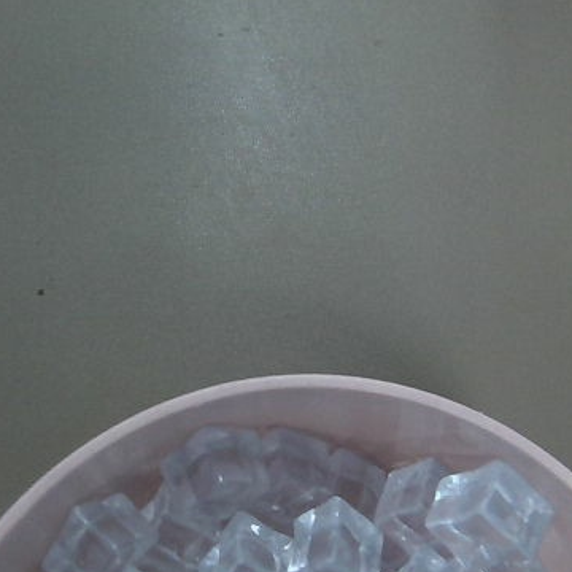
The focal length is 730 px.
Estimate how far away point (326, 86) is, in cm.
30.5
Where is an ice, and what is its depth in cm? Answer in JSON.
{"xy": [337, 545], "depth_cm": 21.9}
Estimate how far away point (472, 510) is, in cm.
20.6
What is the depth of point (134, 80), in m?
0.301
